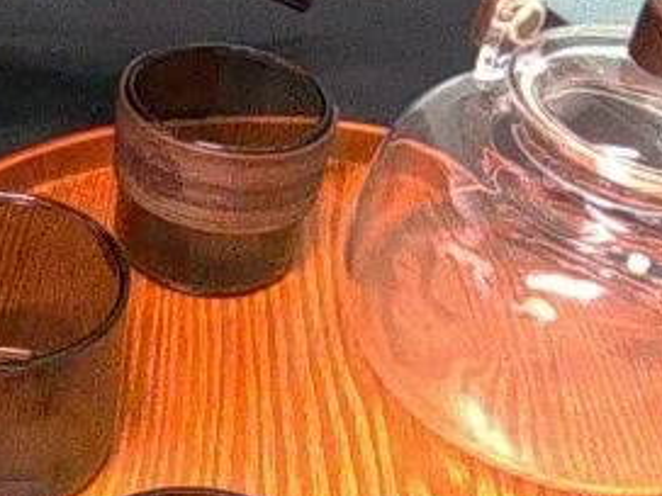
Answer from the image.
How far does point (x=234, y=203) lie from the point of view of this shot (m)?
Roughly 0.297 m
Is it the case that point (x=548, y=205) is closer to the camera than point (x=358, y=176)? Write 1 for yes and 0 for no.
1
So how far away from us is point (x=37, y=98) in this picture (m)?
Roughly 0.408 m
